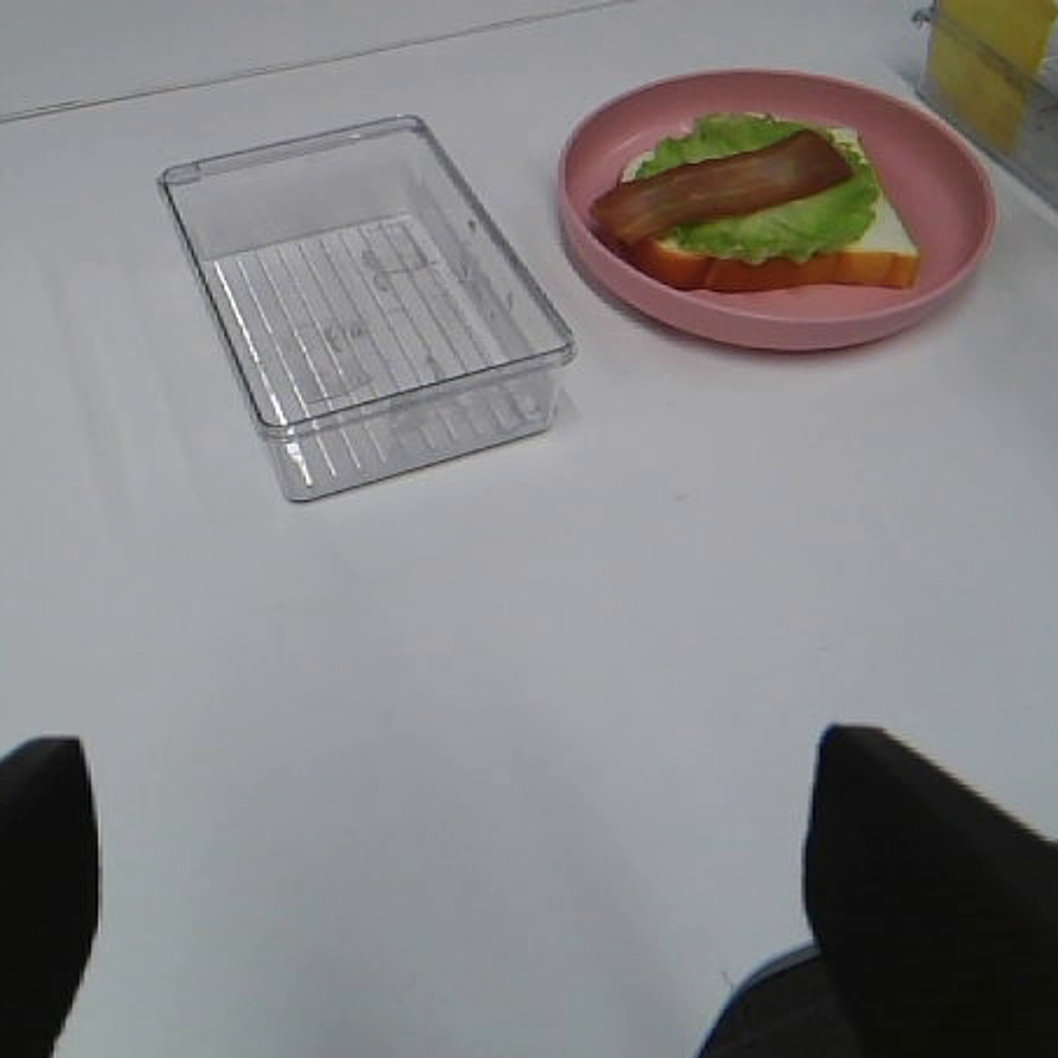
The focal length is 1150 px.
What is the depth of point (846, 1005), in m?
0.112
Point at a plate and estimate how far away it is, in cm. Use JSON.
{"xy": [937, 188], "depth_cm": 58.2}
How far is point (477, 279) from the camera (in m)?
0.552
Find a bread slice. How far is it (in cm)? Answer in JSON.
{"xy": [881, 258], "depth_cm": 54.1}
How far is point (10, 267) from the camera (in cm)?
57.6
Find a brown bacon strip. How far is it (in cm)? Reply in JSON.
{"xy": [804, 164], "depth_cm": 56.6}
